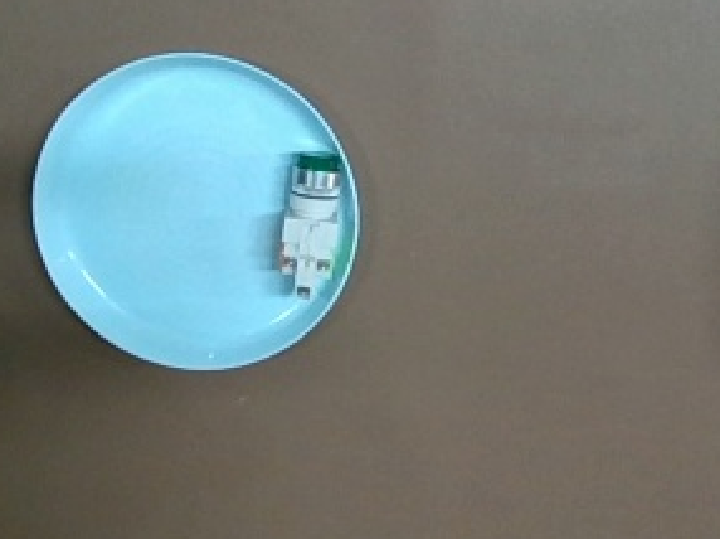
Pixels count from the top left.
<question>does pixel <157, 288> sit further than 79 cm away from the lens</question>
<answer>no</answer>
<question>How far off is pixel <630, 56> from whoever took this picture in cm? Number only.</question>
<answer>55</answer>
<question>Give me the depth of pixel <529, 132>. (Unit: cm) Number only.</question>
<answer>56</answer>
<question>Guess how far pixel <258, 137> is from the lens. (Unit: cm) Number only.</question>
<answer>56</answer>
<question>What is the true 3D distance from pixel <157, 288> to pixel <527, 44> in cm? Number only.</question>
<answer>26</answer>
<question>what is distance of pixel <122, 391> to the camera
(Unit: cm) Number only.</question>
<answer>61</answer>
